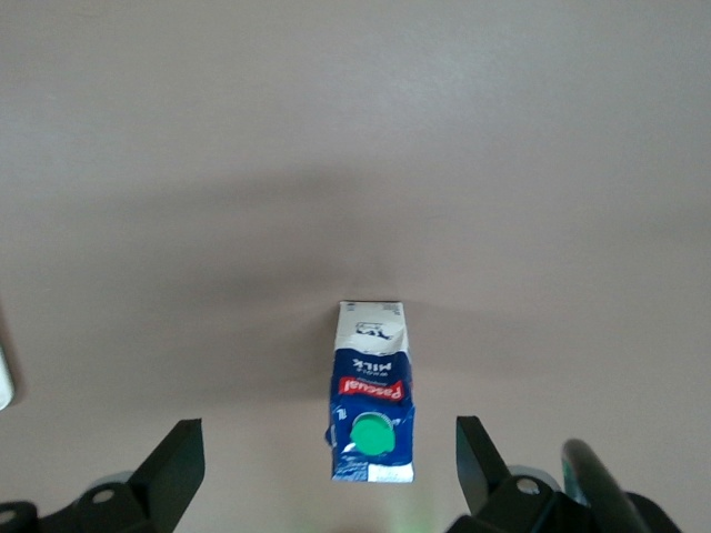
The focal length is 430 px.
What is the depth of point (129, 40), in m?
0.437
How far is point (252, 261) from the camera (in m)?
0.512
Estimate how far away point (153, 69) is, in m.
0.446
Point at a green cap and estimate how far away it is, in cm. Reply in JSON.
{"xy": [371, 433], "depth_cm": 34.4}
